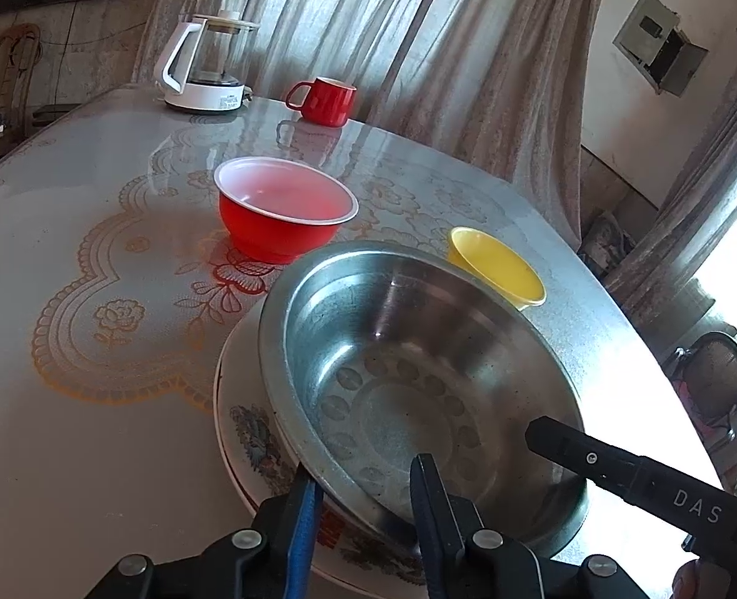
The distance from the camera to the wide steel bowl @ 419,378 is 0.21 metres.
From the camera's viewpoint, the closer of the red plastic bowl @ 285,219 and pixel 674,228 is the red plastic bowl @ 285,219.
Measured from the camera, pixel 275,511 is 0.08 metres away.
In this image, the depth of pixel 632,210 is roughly 2.34 metres.
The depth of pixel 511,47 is 1.46 metres.
